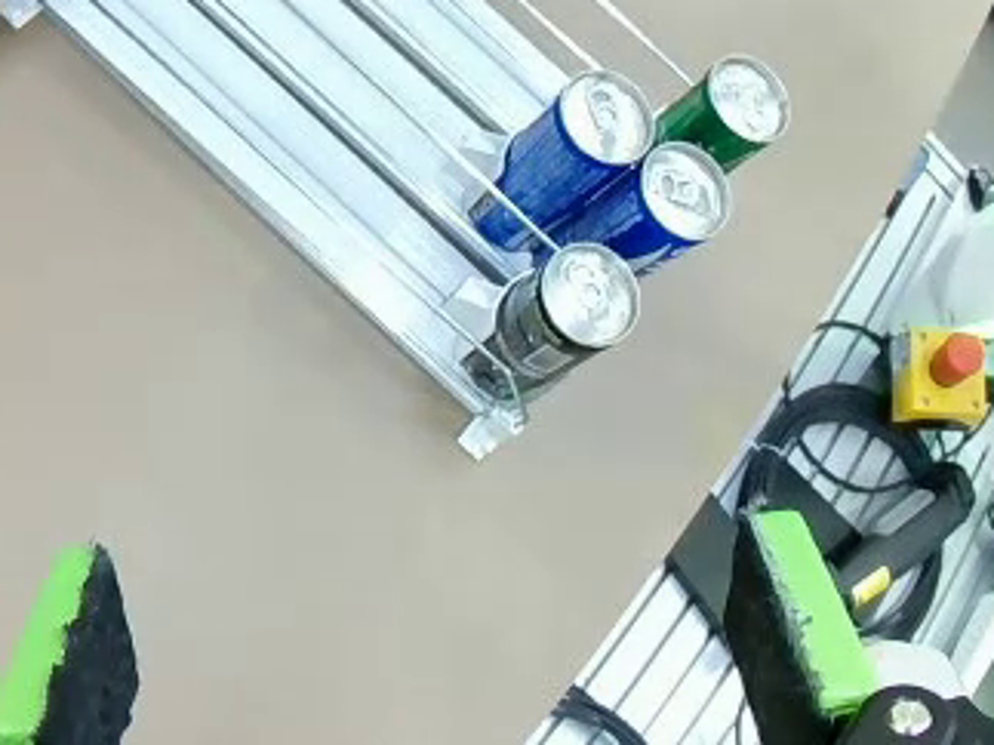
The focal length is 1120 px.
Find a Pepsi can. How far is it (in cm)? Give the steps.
Pixel: (595, 127)
Edges: (526, 126), (595, 195)
Apparent size = sqrt((595 - 526)^2 + (195 - 126)^2) = 98 px
Real size ≈ 5.0 cm
Depth = focal length * real size / apparent size = 1120 * 5.0 / 98 = 57.1 cm
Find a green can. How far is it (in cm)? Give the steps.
Pixel: (730, 112)
Edges: (697, 85), (756, 152)
Apparent size = sqrt((756 - 697)^2 + (152 - 85)^2) = 89 px
Real size ≈ 4.7 cm
Depth = focal length * real size / apparent size = 1120 * 4.7 / 89 = 59.1 cm
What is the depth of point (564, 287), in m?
0.520
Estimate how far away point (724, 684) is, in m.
0.757
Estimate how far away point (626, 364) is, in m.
0.657
